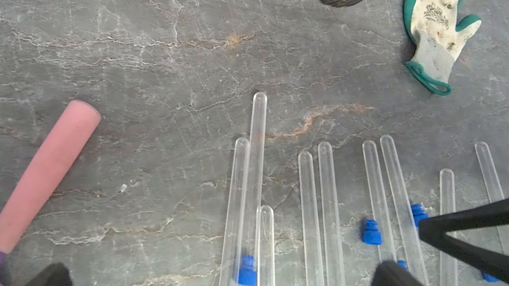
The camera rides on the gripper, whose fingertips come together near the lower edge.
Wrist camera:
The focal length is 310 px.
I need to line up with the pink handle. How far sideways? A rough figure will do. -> Left: 12 cm.
